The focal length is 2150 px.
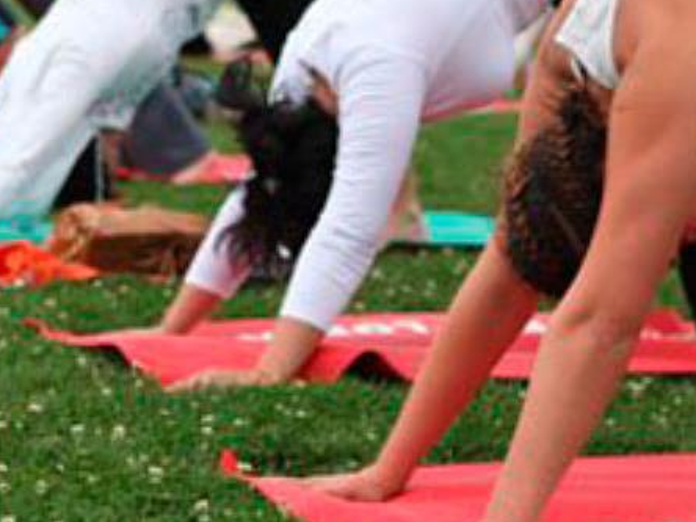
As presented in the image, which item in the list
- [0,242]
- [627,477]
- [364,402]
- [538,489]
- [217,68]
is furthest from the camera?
[217,68]

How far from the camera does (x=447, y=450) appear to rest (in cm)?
524

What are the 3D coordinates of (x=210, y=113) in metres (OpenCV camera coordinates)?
(-1.01, -1.09, 15.97)

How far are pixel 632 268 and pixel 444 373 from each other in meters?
0.76

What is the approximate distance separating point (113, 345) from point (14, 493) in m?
1.80

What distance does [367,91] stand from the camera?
586cm

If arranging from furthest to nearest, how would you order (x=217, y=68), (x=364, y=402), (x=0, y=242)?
1. (x=217, y=68)
2. (x=0, y=242)
3. (x=364, y=402)

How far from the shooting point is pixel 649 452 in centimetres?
530

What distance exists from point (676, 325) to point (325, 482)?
2757 millimetres

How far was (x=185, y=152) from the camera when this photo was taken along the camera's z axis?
12183 millimetres

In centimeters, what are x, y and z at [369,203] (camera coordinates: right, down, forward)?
(6, -15, 566)

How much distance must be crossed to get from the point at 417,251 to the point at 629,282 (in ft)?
17.7

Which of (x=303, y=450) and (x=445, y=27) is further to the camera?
(x=445, y=27)

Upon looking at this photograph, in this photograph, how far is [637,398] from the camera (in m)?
5.95

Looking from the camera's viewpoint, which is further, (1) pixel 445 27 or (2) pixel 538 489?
(1) pixel 445 27

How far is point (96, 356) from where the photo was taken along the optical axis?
6.37 metres

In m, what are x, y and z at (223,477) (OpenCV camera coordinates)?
(-0.27, 0.47, 4.71)

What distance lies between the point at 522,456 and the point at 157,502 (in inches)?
36.6

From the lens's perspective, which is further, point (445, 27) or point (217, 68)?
point (217, 68)

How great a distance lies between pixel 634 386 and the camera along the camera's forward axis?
6.14 meters

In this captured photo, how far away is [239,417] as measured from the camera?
5.34m

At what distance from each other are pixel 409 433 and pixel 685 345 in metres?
2.50

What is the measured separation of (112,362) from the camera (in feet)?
20.6
